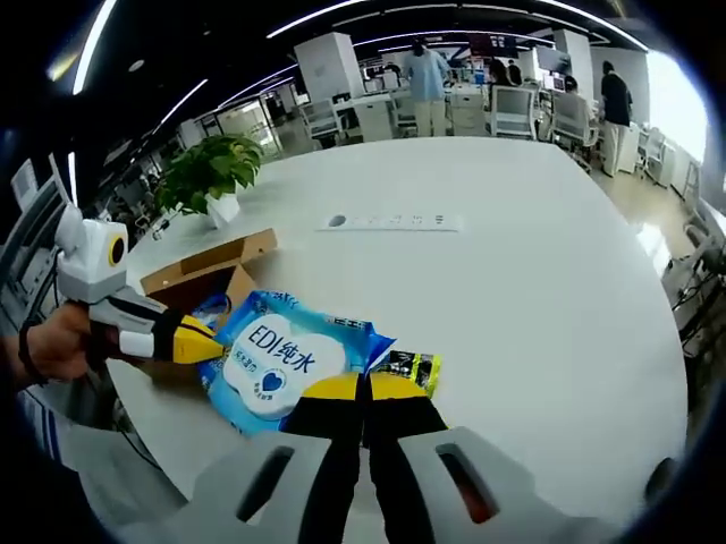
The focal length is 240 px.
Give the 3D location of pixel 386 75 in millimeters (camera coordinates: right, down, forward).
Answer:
(458, -3951, 3718)

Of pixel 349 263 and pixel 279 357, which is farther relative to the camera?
pixel 349 263

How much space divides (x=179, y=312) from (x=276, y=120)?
6.366 metres

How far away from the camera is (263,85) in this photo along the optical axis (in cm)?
439.2

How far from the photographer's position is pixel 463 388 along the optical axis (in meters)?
0.217

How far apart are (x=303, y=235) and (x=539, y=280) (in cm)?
45.1

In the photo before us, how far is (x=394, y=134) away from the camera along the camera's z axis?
267.2 cm

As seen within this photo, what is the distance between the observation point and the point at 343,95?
4.090m

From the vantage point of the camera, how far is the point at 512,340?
0.237 m

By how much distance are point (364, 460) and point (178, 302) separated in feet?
1.413

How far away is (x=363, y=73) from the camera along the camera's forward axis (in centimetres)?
443.8

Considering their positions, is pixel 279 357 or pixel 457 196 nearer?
pixel 279 357

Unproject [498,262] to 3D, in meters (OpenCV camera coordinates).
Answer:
(0.204, -0.009, 0.323)

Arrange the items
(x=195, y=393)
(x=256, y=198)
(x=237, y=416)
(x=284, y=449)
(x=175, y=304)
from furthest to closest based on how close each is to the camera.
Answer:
(x=256, y=198)
(x=175, y=304)
(x=195, y=393)
(x=237, y=416)
(x=284, y=449)

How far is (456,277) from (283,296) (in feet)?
0.787

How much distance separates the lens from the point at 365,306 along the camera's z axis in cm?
32.9

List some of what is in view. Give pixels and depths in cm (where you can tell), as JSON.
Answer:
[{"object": "open shoe box", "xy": [210, 266]}, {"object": "white counter", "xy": [545, 249], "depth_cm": 31.2}]

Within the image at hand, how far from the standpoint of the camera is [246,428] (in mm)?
116
